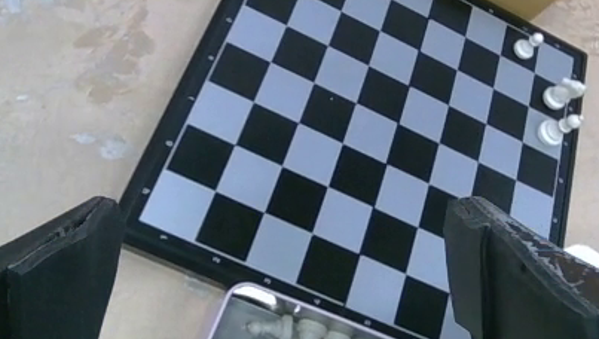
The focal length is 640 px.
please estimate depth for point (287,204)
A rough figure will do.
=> Estimated at 0.39 m.
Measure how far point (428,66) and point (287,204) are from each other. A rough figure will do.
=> It comes to 0.15 m.
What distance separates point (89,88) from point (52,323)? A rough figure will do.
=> About 0.30 m, straight-line.
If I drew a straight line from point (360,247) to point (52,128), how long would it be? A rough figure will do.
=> About 0.19 m.
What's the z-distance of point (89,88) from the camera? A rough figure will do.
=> About 0.39 m.
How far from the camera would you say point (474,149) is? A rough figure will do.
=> Depth: 0.44 m.
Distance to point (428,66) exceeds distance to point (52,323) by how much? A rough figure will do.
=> My estimate is 0.34 m.
